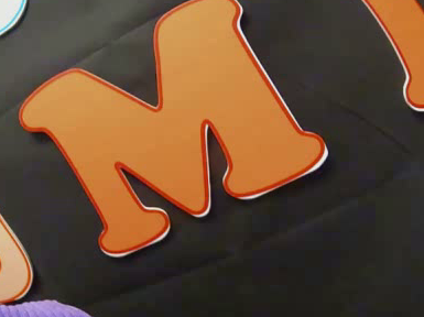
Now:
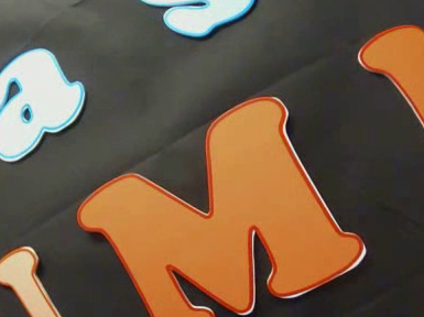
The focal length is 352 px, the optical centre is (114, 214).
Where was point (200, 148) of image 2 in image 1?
[149, 40]
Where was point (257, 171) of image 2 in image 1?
[209, 66]
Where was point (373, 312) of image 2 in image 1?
[337, 218]
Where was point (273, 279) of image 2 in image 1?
[229, 177]
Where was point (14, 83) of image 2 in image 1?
out of view
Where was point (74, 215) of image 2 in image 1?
[16, 115]
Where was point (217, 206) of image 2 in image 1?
[166, 99]
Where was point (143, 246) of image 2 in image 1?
[89, 142]
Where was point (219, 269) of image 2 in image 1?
[171, 166]
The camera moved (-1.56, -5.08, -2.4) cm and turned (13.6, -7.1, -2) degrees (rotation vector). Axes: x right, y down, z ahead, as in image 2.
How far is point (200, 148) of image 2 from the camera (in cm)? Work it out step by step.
In image 1: (149, 40)
Lens distortion: too large to triangulate
Depth by eye: about 53.7 cm
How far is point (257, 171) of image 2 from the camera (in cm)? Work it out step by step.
In image 1: (209, 66)
Lens distortion: too large to triangulate
Depth by eye: about 50.1 cm
